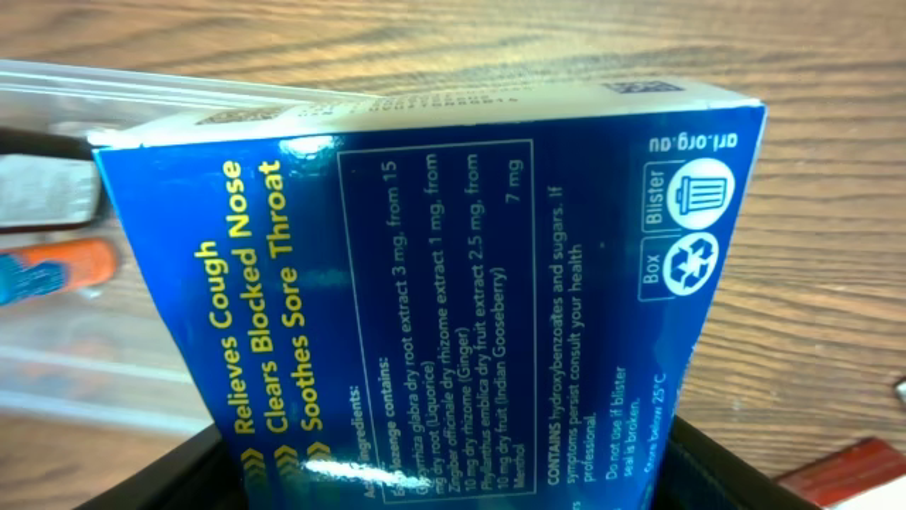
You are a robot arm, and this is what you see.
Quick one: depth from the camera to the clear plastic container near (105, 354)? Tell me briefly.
Looks like 0.286m.
